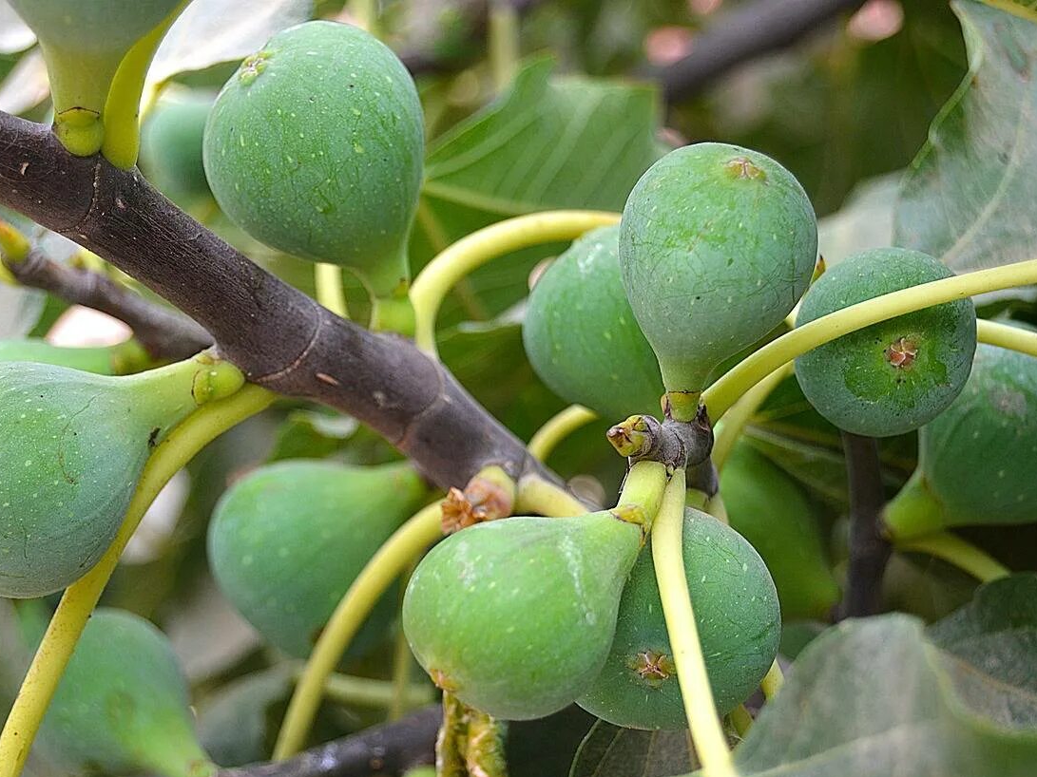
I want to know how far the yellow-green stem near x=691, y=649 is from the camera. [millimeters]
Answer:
313mm
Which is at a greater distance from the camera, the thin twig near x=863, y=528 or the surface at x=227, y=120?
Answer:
The thin twig near x=863, y=528
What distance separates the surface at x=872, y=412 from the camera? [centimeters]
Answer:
34.2cm
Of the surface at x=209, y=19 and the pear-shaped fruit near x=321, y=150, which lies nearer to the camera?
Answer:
The pear-shaped fruit near x=321, y=150
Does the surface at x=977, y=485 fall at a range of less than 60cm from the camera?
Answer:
Yes
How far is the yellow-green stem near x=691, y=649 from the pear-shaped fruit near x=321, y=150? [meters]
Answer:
0.125m
